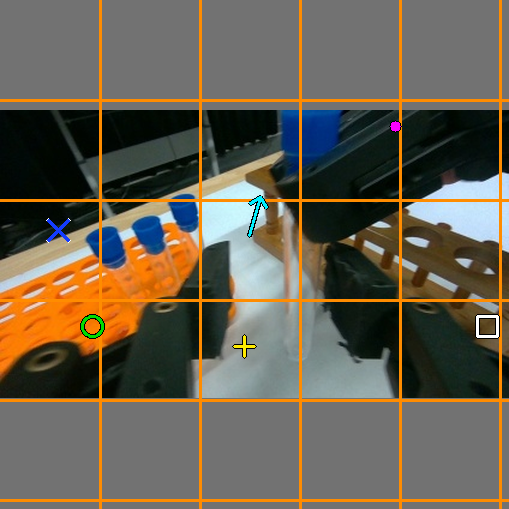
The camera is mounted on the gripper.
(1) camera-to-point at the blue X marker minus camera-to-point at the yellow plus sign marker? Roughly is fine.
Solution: 1.41 m
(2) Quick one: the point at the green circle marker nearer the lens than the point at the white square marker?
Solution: No
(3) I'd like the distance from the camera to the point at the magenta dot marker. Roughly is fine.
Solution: 0.06 m
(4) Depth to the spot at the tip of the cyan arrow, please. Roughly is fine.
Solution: 0.40 m
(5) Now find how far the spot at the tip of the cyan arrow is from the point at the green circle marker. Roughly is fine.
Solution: 0.29 m
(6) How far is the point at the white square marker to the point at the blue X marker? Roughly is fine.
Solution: 2.02 m
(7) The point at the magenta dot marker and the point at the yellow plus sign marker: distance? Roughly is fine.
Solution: 0.19 m
